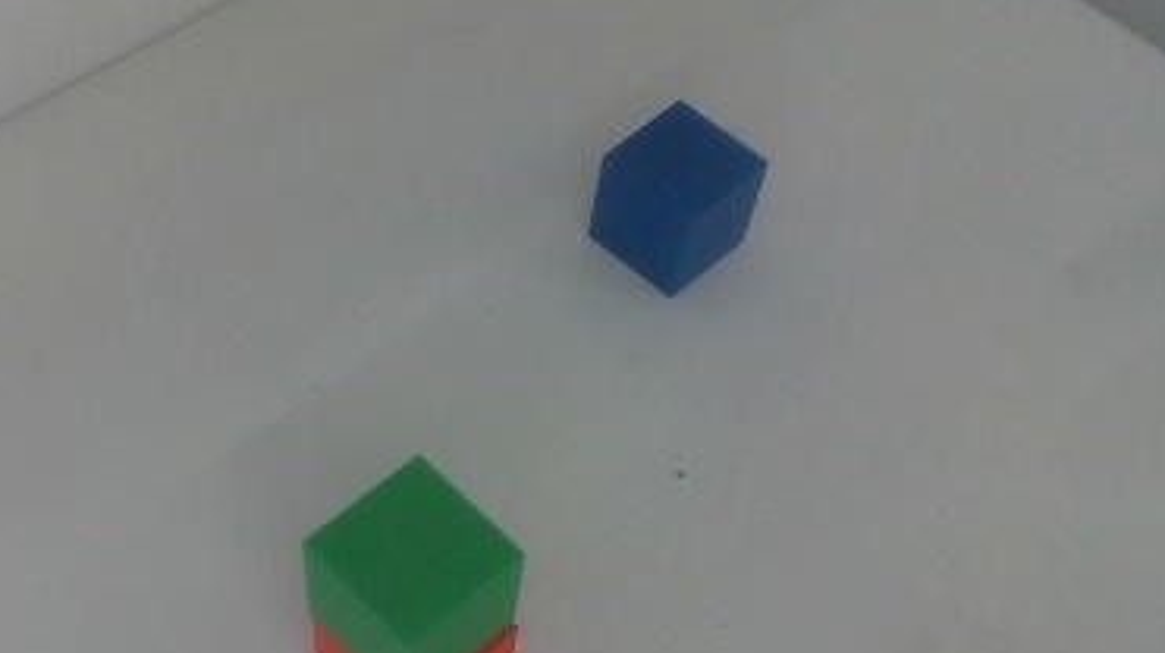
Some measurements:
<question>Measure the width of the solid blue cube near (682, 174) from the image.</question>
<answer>0.071 m</answer>
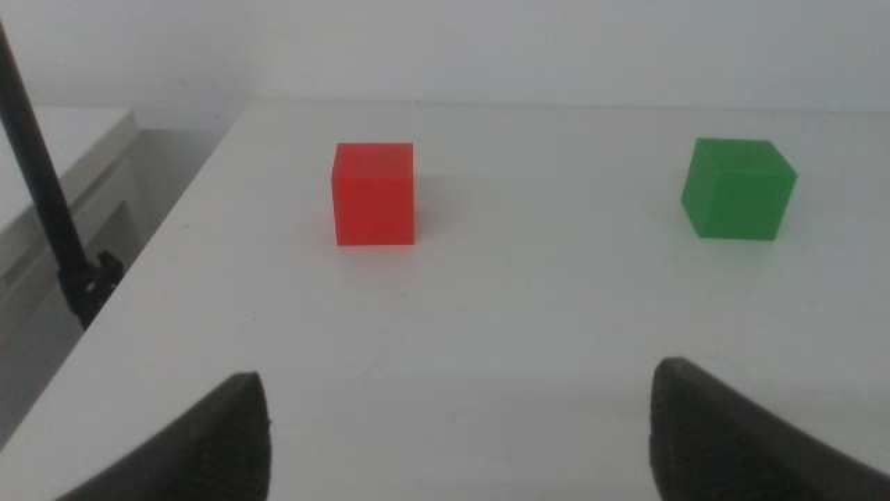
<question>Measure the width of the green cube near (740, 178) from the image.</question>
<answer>0.067 m</answer>
